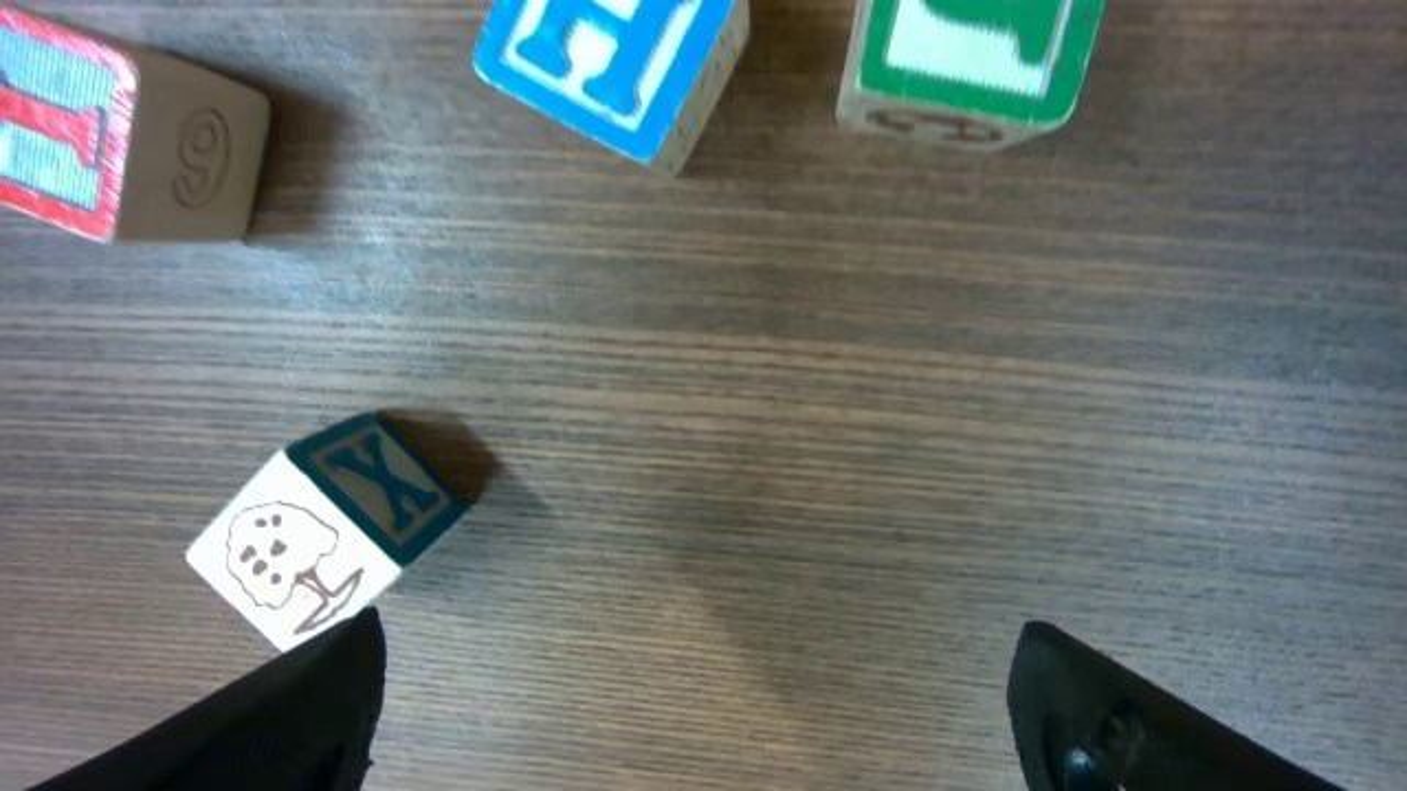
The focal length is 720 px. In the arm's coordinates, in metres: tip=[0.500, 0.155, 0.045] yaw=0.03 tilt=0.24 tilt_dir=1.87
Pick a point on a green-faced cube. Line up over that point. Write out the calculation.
Green-faced cube: at (964, 67)
Where the gripper would land: (714, 512)
Gap right in the picture ≈ 0.035 m
Gap up in the picture ≈ 0.078 m
Picture right, in the arm's axes = (cos(yaw), sin(yaw)) = (cos(0.03), sin(0.03)) = (1.000, 0.030)
Picture up, in the arm's axes = (-sin(yaw), cos(yaw)) = (-0.030, 1.000)
Move = gap right × picture right + gap up × picture up = 0.035 × (1.000, 0.030) + 0.078 × (-0.030, 1.000) = (0.033, 0.079) m
Goal = tip + move = (0.500, 0.155) + (0.033, 0.079) = (0.533, 0.234) m
Length of the move = √(0.033² + 0.079²) = 0.086 m
Lined up before moving (within 0.02 m)? 0.086 ≥ 0.02, so no
